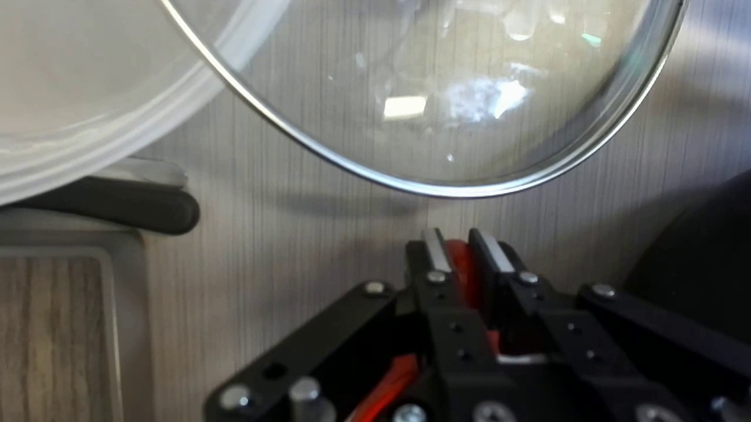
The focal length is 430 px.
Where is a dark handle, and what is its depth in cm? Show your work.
Location: (144, 206)
Endpoints: (103, 219), (111, 179)
Apparent size = √((111 − 103)² + (219 − 179)²) = 41 px
Actual size ≈ 1.7 cm
Distance from the camera = focal length × actual size / apparent size = 430 × 1.7 / 41 = 17.8 cm
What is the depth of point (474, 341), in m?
0.09
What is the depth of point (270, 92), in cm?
19.6
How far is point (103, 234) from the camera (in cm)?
19.0
